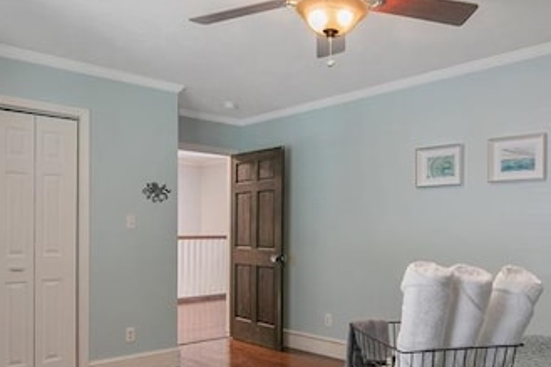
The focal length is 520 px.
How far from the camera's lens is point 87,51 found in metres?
3.90

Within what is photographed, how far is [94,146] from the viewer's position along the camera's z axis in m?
4.25

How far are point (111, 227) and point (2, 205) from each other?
80 centimetres

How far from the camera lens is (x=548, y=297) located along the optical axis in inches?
136

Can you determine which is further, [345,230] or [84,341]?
[345,230]

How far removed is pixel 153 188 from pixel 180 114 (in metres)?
1.27

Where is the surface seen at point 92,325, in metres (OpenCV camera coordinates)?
(-1.45, 1.14, 4.08)

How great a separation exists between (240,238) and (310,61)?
249 centimetres

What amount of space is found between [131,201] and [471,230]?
2767 millimetres

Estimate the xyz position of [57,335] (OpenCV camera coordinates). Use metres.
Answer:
(-1.66, 1.18, 3.93)

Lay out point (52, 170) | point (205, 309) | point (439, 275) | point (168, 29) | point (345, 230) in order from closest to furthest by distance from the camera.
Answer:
point (439, 275) → point (168, 29) → point (52, 170) → point (345, 230) → point (205, 309)

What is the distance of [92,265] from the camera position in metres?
4.14

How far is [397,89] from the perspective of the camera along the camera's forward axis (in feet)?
14.9

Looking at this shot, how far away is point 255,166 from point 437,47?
8.21 feet

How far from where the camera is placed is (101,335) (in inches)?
162

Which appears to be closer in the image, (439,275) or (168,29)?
(439,275)

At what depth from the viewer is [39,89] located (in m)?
4.02

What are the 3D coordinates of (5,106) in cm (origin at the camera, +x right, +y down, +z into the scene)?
(-191, -52, 388)

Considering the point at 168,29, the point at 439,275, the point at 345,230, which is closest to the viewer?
the point at 439,275

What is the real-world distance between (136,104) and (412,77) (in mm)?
2306

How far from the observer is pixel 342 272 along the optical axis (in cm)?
483

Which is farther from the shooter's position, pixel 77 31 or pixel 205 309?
pixel 205 309

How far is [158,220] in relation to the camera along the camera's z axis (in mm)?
4542
